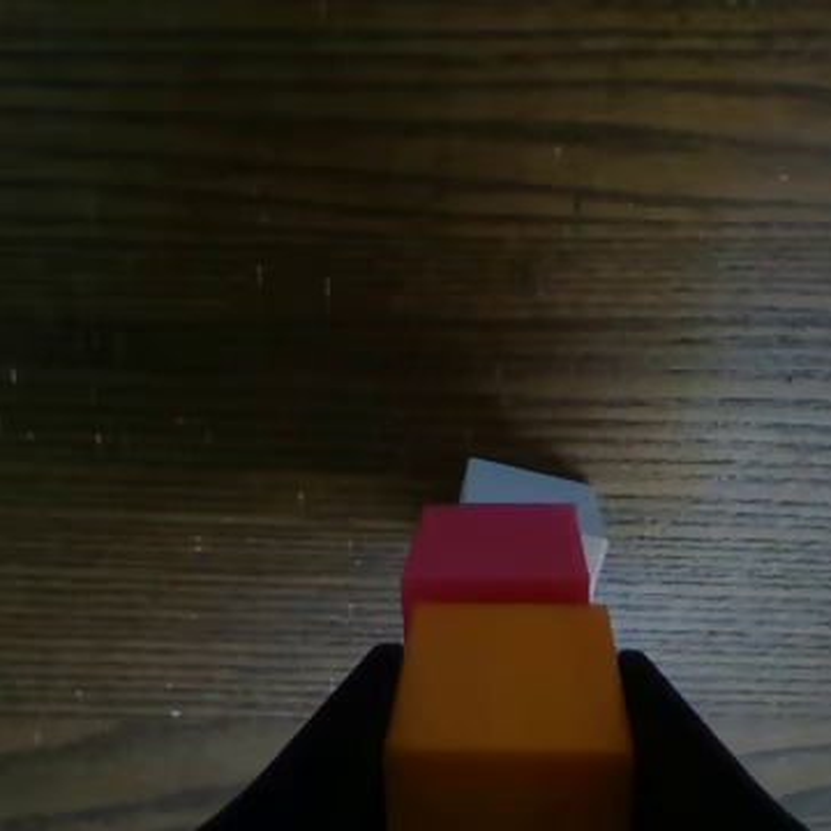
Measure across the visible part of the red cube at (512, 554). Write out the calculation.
Real span: about 2.6 cm
Endpoints: (405, 575), (580, 541)
Apparent span = sqrt((580 - 405)^2 + (575 - 541)^2) = 178 px
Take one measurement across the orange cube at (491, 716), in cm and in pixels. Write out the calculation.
Real span: about 2.4 cm
Endpoints: (393, 716), (624, 716)
Apparent span = 624 - 393 = 231 px
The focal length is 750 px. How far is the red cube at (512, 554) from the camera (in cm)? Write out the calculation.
Distance = focal length * real span / apparent span = 750 * 2.6 / 178 = 11.0 cm
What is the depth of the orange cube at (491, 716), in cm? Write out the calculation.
Distance = focal length * real span / apparent span = 750 * 2.4 / 231 = 7.8 cm
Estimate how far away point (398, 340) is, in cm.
14.5
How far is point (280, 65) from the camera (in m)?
0.13
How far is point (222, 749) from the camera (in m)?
0.17
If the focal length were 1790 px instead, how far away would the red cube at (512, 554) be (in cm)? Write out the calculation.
Distance = focal length * real span / apparent span = 1790 * 2.6 / 178 = 26.1 cm
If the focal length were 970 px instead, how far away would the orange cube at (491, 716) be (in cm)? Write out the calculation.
Distance = focal length * real span / apparent span = 970 * 2.4 / 231 = 10.1 cm
